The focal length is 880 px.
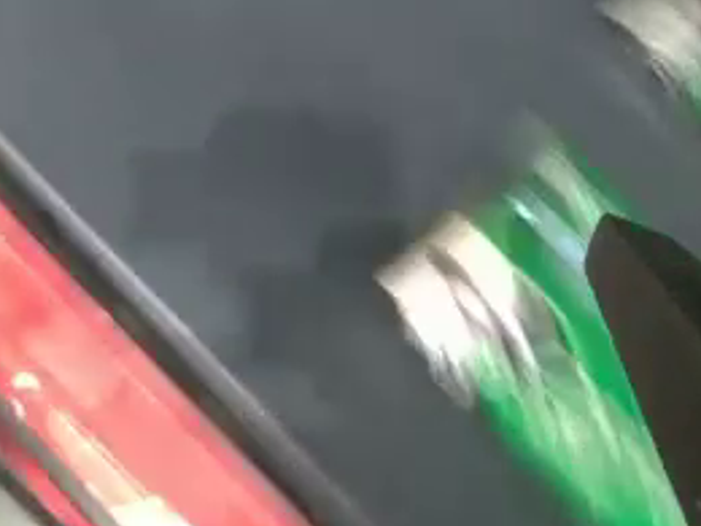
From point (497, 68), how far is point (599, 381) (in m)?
0.10

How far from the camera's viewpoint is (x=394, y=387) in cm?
23.0

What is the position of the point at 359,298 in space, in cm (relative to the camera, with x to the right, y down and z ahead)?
(0.1, 0.9, 23.3)

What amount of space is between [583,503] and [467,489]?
1.18 inches

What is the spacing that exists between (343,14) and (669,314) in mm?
166

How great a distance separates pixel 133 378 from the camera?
21.2cm

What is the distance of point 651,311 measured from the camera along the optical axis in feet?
0.37

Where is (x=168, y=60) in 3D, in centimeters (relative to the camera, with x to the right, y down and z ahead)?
(-4.9, -5.4, 23.1)

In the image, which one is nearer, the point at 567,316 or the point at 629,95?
the point at 567,316

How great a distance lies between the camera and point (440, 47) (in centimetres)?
25.7

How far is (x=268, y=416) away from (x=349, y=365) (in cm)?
2.5

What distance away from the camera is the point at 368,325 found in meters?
0.23

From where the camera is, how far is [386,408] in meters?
0.23

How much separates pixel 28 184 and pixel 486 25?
0.14 metres

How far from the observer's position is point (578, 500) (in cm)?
23.6

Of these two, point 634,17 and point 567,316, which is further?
point 634,17

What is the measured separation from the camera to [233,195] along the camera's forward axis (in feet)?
0.75

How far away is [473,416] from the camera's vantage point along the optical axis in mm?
236

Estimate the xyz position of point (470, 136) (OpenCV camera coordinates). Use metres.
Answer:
(0.032, -0.035, 0.253)

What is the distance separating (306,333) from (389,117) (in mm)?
66
